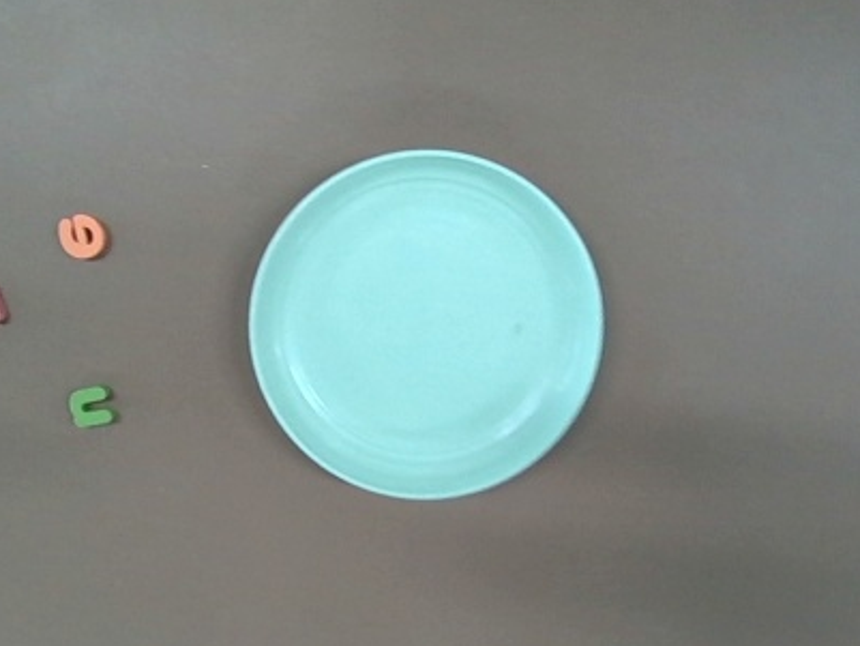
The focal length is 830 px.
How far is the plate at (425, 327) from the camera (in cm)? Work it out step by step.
Actual size: about 19.9 cm
Edges: (249, 325), (601, 325)
Size in pixels = 601 - 249 = 352 px
Distance = focal length * actual size / size in pixels = 830 * 19.9 / 352 = 46.9 cm
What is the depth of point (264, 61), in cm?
46.5
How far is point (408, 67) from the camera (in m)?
0.464
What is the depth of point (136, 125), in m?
0.475
